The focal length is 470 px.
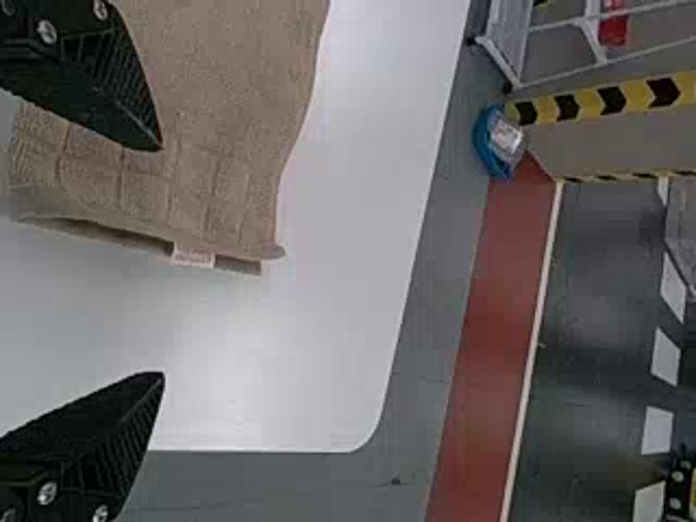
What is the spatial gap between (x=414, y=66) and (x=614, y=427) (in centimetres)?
497.3

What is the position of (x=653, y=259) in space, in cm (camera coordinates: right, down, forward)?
(348.4, -1.3, 535.5)

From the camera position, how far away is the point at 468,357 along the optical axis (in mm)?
2241

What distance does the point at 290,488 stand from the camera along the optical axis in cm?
145.2

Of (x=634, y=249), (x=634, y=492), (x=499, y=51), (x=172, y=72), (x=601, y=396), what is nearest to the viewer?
(x=172, y=72)

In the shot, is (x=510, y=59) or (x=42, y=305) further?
(x=510, y=59)

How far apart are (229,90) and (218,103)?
0.01 m

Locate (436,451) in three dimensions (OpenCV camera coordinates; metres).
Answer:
(0.387, 0.836, 2.074)

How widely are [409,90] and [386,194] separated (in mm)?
111

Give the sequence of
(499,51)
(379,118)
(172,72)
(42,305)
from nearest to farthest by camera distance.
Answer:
(42,305)
(172,72)
(379,118)
(499,51)

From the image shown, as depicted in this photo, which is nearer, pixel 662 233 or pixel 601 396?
pixel 601 396

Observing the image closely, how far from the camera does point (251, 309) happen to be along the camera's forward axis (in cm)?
34.3

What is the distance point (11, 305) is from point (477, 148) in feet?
7.06

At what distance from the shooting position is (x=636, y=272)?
185.94 inches

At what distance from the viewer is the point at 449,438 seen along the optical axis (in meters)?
2.16

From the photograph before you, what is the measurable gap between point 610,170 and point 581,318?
132.8 centimetres

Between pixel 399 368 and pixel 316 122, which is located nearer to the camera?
pixel 316 122

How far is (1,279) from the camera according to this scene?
234mm

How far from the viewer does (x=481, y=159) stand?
2224 millimetres

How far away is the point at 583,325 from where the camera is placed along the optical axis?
11.713ft

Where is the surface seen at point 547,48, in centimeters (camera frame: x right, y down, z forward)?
(96.0, -102.3, 226.0)

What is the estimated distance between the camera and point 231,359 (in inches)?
13.06

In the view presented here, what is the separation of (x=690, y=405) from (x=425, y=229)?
8846mm
